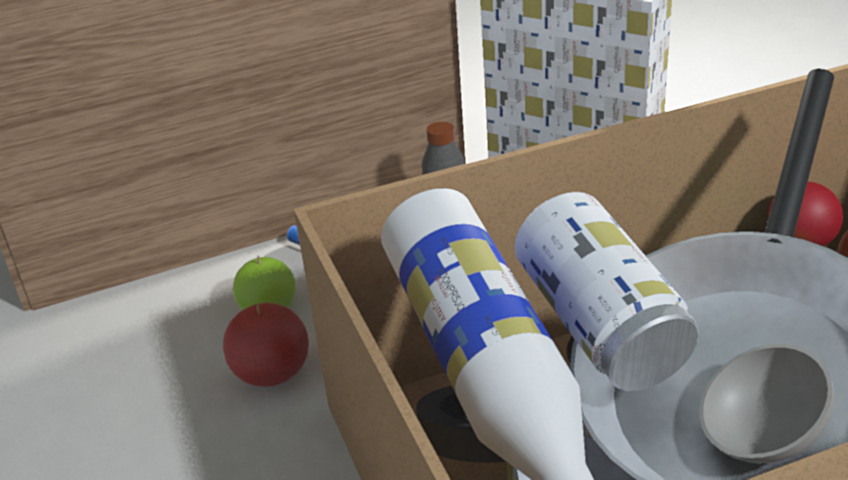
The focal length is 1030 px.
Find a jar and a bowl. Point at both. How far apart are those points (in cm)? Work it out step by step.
Jar: at (606, 292), depth ≈ 70.9 cm
Bowl: at (767, 403), depth ≈ 74.2 cm
Offset across the image ≈ 14.7 cm
Depth offset = 74.2 − 70.9 = 3.3 cm
Total distance = √(offset across the image² + depth offset²) = √(14.7² + 3.3²) = 15.1 cm
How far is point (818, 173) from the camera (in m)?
1.028
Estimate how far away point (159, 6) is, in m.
1.012
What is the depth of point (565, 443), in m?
0.646
